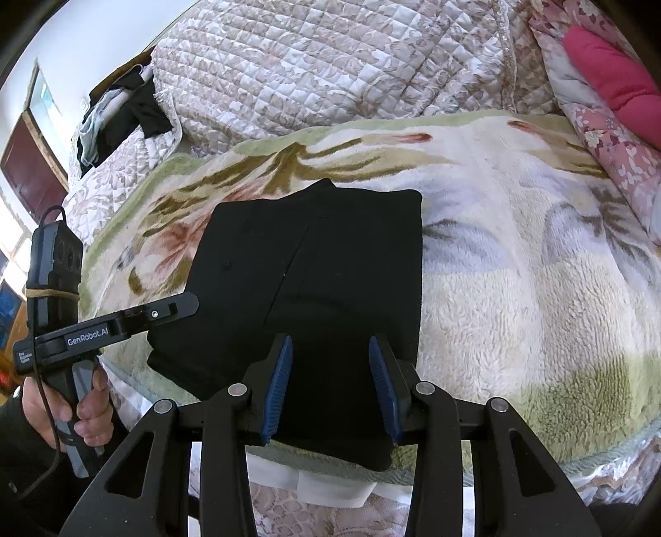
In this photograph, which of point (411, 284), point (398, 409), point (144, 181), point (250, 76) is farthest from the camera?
point (144, 181)

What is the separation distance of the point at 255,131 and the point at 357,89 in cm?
24.5

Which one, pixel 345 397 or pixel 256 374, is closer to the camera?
pixel 256 374

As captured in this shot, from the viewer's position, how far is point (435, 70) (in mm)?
303

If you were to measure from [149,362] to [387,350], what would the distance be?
0.213m

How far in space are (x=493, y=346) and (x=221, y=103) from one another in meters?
0.647

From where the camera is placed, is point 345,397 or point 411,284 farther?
point 411,284

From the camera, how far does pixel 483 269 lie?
0.151 meters

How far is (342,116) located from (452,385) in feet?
1.553

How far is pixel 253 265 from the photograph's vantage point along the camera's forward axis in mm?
184

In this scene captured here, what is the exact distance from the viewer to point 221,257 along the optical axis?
202 mm

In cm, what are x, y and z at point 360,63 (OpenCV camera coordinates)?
(5.7, -37.8, 33.1)

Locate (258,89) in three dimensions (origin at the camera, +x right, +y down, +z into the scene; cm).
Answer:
(-14.8, -39.4, 41.2)

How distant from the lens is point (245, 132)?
18.96 inches

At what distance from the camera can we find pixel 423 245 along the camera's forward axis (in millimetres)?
183

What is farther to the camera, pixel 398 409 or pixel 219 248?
pixel 219 248

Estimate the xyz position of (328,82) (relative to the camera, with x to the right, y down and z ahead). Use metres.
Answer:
(-0.001, -0.364, 0.375)

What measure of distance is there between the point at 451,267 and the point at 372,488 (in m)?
0.149

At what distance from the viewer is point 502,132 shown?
0.750 ft

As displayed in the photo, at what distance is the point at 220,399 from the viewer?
0.224 ft

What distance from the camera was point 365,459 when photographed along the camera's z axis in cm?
10.4

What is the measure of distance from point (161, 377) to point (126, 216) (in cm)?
41.9

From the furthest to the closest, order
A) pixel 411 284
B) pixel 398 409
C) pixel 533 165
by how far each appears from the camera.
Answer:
1. pixel 533 165
2. pixel 411 284
3. pixel 398 409
